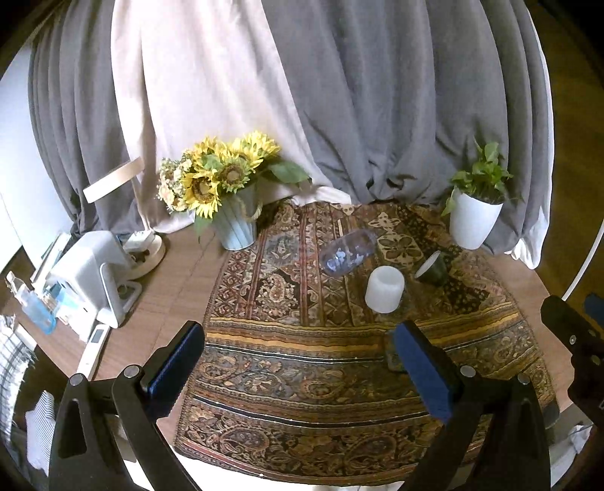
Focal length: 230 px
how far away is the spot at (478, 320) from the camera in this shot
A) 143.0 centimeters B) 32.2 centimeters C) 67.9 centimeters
B
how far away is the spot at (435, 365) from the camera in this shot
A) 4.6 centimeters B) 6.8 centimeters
B
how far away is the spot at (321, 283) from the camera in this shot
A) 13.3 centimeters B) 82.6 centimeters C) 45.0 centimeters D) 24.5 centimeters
C
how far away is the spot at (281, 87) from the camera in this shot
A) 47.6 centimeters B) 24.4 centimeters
A
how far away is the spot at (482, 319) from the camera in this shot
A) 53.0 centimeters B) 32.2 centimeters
B
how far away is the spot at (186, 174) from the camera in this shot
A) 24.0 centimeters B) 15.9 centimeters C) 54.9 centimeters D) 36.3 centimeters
D
